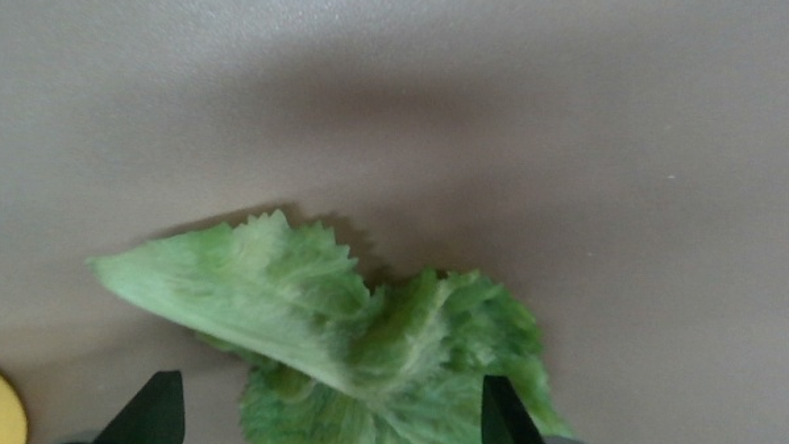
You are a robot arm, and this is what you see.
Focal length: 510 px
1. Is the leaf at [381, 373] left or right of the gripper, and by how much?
Right: 14 mm
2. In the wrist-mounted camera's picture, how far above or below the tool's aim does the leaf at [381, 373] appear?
Up: 5 mm
